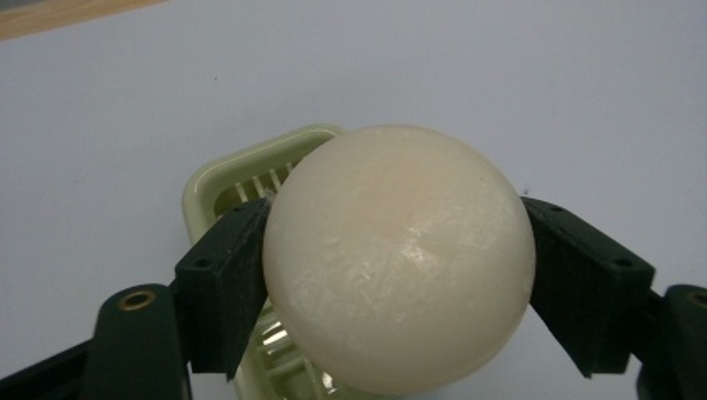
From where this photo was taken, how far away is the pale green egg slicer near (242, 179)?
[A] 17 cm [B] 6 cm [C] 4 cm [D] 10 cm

[A] 17 cm

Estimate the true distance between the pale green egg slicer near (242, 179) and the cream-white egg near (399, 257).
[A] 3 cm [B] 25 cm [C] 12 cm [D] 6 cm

[C] 12 cm

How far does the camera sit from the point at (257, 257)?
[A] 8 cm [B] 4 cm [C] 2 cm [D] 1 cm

[A] 8 cm

